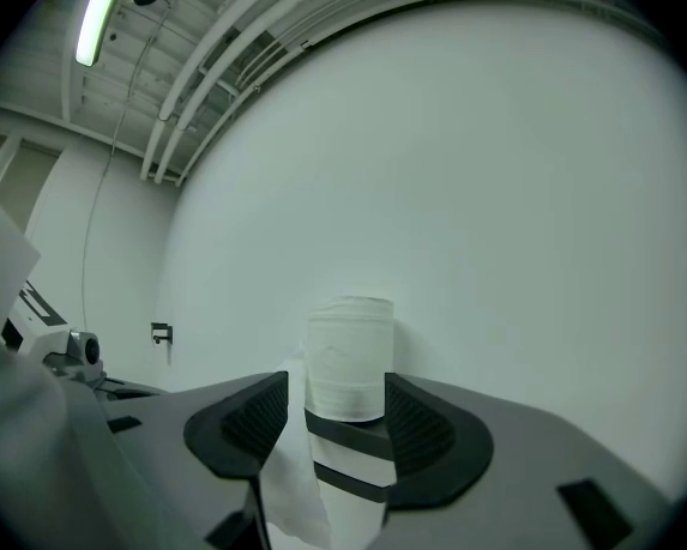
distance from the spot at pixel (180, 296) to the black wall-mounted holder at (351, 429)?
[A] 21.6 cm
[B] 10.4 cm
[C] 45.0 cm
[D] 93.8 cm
D
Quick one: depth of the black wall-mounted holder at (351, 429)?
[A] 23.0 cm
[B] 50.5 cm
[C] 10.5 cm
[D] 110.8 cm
C
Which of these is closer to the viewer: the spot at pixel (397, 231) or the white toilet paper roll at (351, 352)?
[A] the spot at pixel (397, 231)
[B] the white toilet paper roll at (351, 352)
B
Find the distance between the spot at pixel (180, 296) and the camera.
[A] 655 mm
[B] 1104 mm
A
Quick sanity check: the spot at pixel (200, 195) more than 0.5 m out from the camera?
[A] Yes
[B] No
A
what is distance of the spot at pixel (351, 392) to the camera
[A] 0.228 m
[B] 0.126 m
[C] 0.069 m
B
